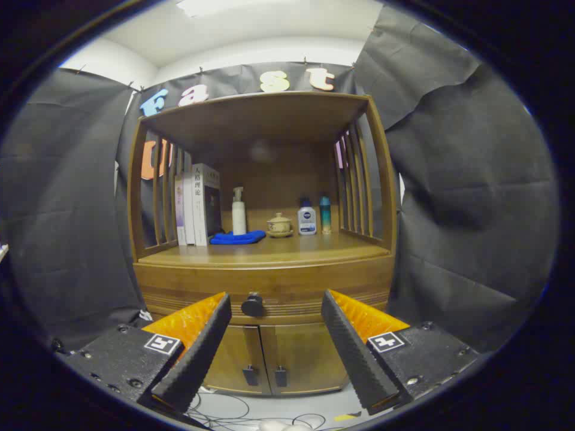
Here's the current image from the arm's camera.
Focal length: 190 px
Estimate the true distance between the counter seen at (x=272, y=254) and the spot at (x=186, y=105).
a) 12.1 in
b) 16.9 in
b)
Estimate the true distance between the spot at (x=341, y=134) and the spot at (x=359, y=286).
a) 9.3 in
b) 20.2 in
b)
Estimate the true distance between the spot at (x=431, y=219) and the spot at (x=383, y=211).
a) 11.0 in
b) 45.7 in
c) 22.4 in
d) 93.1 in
c)
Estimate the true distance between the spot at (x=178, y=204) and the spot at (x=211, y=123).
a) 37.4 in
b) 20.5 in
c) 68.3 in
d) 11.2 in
d)
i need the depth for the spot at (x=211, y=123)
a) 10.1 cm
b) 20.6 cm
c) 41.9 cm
c)
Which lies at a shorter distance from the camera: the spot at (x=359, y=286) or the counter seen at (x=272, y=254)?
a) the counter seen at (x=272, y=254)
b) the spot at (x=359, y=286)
b)
